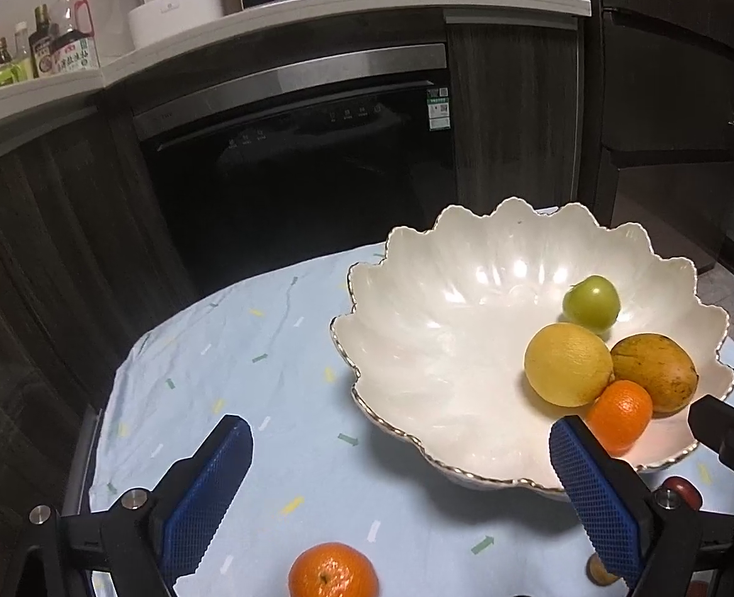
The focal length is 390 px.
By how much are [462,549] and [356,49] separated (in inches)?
27.95

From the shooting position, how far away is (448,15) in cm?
56.2

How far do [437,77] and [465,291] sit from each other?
507 mm

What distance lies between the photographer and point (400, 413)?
221 millimetres

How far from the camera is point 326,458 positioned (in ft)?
0.803

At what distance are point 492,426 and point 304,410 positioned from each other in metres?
0.137

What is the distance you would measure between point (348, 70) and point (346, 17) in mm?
102

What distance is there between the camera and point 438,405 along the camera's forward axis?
251 millimetres

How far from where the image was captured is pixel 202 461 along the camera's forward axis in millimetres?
84

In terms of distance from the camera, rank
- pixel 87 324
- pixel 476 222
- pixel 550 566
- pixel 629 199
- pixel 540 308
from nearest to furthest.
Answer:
pixel 550 566
pixel 540 308
pixel 476 222
pixel 87 324
pixel 629 199

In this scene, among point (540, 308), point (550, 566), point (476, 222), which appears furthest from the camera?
point (476, 222)

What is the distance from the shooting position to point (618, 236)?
0.292 metres

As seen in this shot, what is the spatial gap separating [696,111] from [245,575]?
121.9 centimetres

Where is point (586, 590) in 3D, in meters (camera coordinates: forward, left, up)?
(0.139, -0.115, -0.159)

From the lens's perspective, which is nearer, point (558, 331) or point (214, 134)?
point (558, 331)

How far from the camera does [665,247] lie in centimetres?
86.0

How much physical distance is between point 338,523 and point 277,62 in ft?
2.185

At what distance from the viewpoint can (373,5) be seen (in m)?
0.514

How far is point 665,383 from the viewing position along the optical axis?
183 mm

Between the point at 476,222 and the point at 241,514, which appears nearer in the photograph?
the point at 241,514

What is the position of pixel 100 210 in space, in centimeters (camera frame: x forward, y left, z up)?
(49.9, 42.9, 14.1)

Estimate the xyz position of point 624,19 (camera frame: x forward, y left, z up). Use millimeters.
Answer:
(505, -509, 589)

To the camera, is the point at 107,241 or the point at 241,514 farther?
the point at 107,241
